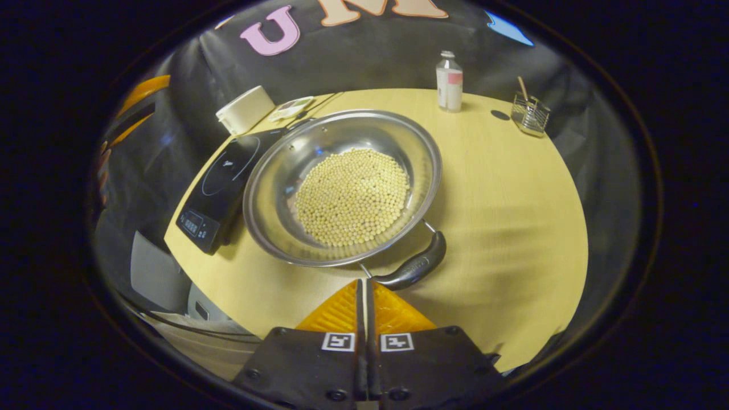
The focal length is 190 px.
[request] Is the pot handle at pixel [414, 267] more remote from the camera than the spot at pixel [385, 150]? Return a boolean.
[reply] False
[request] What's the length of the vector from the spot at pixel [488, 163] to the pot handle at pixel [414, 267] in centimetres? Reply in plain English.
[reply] About 24.9 centimeters apart.
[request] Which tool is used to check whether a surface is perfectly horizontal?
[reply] A spirit level
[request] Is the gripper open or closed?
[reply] It is closed.
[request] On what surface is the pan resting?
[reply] A light wood-coloured table
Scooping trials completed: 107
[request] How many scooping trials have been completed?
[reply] A total of 107 scooping trials have been completed.
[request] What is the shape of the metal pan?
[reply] The metal pan is round.
